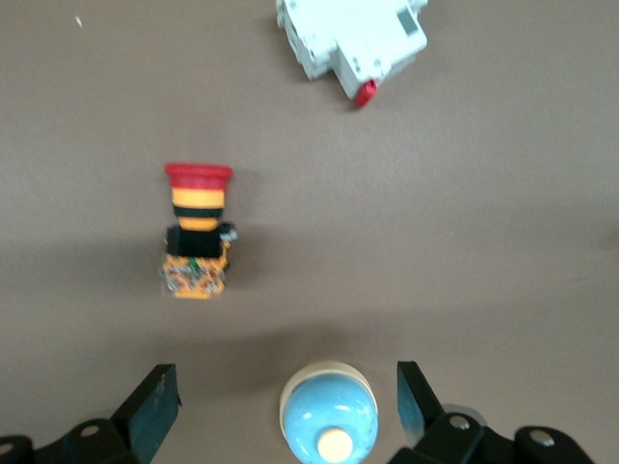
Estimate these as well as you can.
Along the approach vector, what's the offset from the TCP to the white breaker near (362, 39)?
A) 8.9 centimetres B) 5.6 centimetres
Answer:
B) 5.6 centimetres
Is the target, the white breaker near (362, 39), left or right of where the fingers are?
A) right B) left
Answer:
A) right
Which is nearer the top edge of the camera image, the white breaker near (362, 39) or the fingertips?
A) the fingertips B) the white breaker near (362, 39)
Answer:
B) the white breaker near (362, 39)
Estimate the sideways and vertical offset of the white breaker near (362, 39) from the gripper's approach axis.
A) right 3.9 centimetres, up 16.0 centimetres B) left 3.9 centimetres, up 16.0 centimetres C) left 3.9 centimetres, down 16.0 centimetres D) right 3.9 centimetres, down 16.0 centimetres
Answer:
A) right 3.9 centimetres, up 16.0 centimetres
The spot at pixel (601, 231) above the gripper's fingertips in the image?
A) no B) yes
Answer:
B) yes
